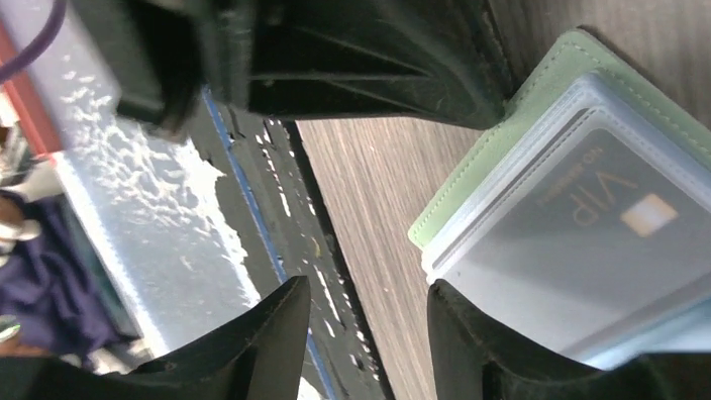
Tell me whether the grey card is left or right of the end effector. Right
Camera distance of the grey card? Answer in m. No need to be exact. 0.13 m
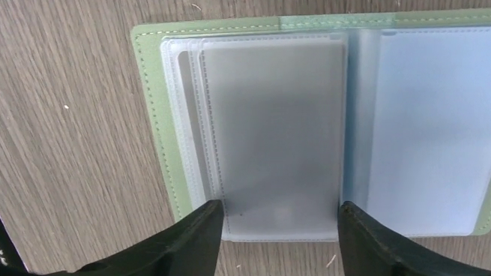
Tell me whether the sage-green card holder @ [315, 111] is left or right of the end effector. Right
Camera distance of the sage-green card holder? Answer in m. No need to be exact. 0.13 m
